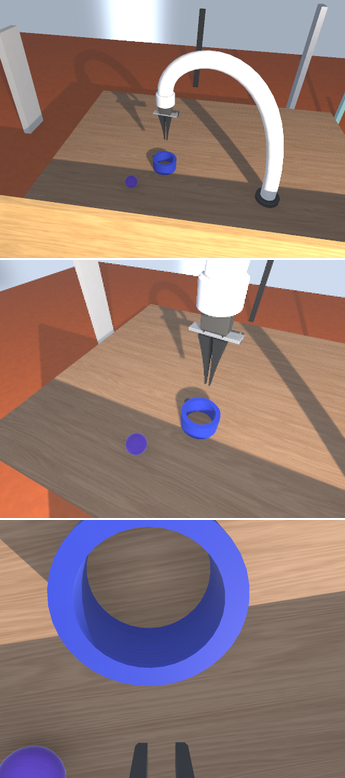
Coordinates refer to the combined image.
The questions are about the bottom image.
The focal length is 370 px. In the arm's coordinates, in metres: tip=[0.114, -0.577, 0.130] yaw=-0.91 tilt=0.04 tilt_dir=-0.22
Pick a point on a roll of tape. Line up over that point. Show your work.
Roll of tape: at (146, 645)
Spot straight below the gripper: (152, 570)
Gap right in the image: about -0.005 m
Gap up in the image: about -0.039 m
Image right, in the arm's axes = (cos(yaw), sin(yaw)) = (cos(-0.91), sin(-0.91)) = (0.614, -0.790)
Image up, in the arm's axes = (-sin(yaw), cos(yaw)) = (0.790, 0.614)
Move = gap right * image right + gap up * image up = -0.005 * (0.614, -0.790) + (-0.039) * (0.790, 0.614) = (-0.034, -0.020) m
Target = tip + move = (0.114, -0.577) + (-0.034, -0.020) = (0.080, -0.597) m
Distance to move = sqrt((-0.034)^2 + (-0.020)^2) = 0.039 m
Lined up before moving (within 0.02 m)? 0.039 >= 0.02, so no
